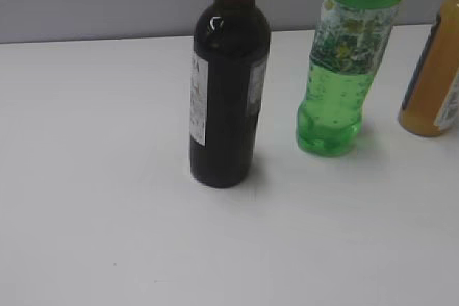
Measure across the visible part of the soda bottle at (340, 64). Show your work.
Real size ~ 5.9 cm
Edges: (309, 57), (377, 72)
Size in pixels = sqrt((377 - 309)**2 + (72 - 57)**2) = 70 px
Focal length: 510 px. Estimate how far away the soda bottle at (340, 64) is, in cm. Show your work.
Depth = focal length * real size / size in pixels = 510 * 5.9 / 70 = 43.0 cm
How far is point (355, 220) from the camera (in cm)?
44.1
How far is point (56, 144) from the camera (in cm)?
51.1
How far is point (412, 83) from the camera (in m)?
0.499
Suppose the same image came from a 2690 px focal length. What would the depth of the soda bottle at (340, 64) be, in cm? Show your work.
Depth = focal length * real size / size in pixels = 2690 * 5.9 / 70 = 226.7 cm
